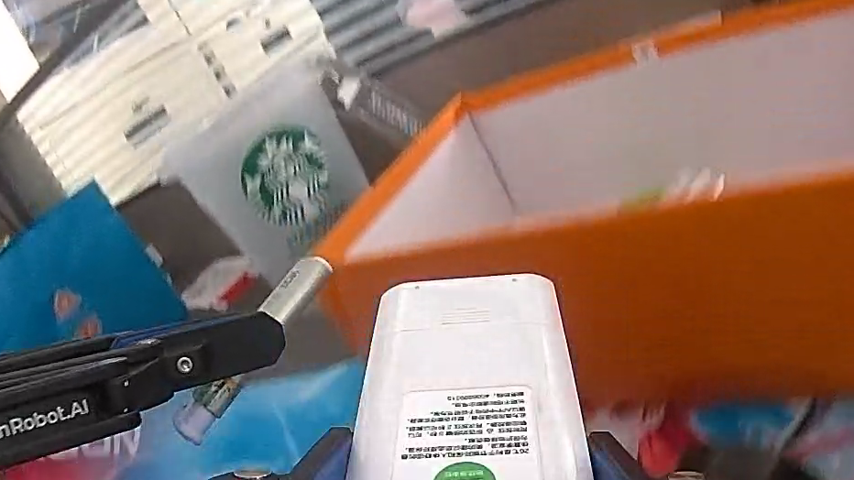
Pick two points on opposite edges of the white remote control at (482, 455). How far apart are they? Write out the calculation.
Real span ≈ 4.2 cm
Opposite edges: (351, 459), (588, 452)
Span in pixels = √((588 − 351)² + (459 − 452)²) = 237 px
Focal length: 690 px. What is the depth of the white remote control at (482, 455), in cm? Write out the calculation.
Distance from the camera = focal length × real span ÷ span in pixels = 690 × 4.2 ÷ 237 = 12.2 cm
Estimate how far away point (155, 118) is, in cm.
74.6
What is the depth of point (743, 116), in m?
0.385
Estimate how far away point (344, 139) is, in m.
0.542
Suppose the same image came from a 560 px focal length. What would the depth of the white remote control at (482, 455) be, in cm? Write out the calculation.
Distance from the camera = focal length × real span ÷ span in pixels = 560 × 4.2 ÷ 237 = 9.9 cm
